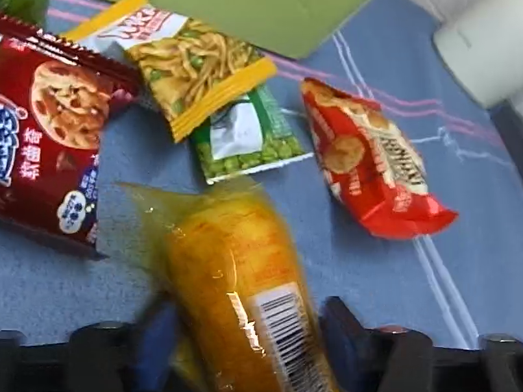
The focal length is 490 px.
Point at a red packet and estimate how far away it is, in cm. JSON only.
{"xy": [376, 164], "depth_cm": 24.6}
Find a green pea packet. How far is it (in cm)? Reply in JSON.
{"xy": [246, 138], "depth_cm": 20.9}
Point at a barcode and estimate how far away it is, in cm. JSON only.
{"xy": [295, 350], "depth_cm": 13.6}
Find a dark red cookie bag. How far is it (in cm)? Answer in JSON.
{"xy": [32, 138], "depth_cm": 14.0}
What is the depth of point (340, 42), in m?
0.390
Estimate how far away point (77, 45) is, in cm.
16.8
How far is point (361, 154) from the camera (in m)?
0.256
